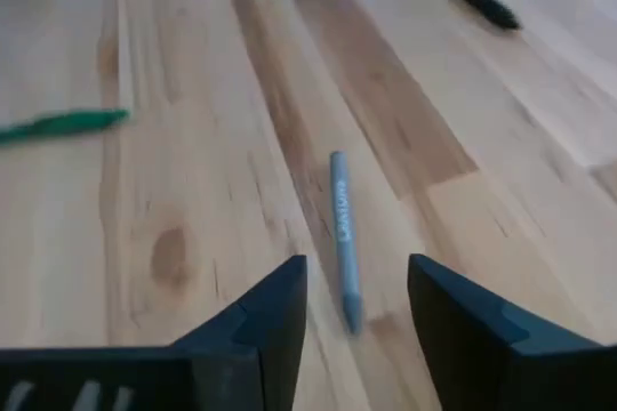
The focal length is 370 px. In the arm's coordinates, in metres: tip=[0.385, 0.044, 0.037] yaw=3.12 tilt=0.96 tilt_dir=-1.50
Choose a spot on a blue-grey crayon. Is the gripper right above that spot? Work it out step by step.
Blue-grey crayon: pixel (338, 164)
Spot straight below the gripper: (369, 317)
Error right in the image ≈ -0.011 m
Error up in the image ≈ 0.073 m
Image right, in the arm's axes = (cos(yaw), sin(yaw)) = (cos(3.12), sin(3.12)) = (-1.000, 0.022)
Image up, in the arm's axes = (-sin(yaw), cos(yaw)) = (-0.022, -1.000)
Move = error right · image right + error up · image up = -0.011 · (-1.000, 0.022) + 0.073 · (-0.022, -1.000) = (0.009, -0.073) m
New position = tip + move = (0.385, 0.044) + (0.009, -0.073) = (0.394, -0.029) m
Distance to move = √(0.009² + (-0.073)²) = 0.074 m
Lined up (within 0.02 m)? 0.074 ≥ 0.02, so no
